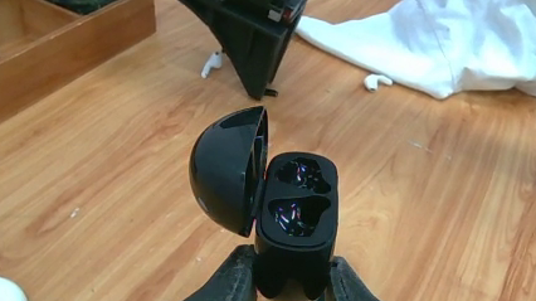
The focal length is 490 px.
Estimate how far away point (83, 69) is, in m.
0.46
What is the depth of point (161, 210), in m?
0.36
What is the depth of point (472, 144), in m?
0.45
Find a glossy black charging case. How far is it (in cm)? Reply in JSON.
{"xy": [292, 197], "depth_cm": 12.6}
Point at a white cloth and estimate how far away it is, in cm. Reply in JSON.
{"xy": [491, 27], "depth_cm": 50.8}
